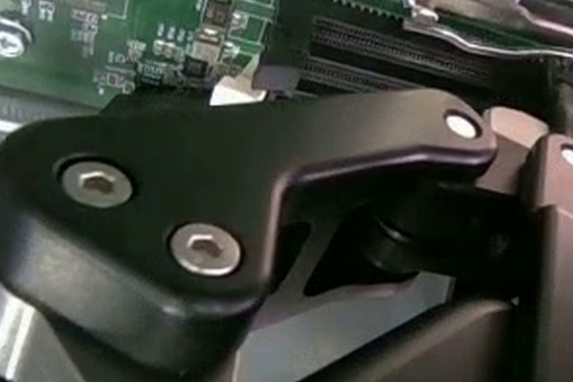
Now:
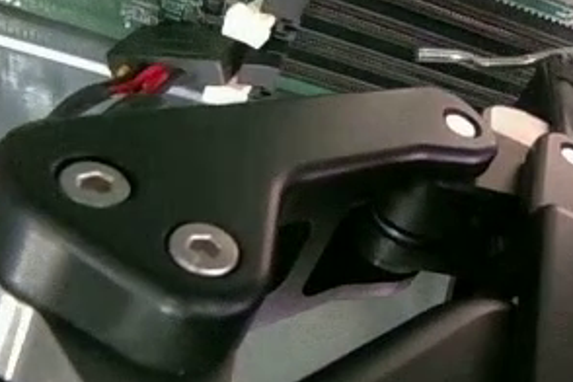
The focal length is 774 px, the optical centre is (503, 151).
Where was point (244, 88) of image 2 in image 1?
hidden
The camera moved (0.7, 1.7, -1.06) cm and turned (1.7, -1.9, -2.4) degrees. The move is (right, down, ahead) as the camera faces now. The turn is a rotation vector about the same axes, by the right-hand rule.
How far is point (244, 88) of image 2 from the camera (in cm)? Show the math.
Same point in image 1: hidden, so can't triangulate
Depth ≈ 15.9 cm
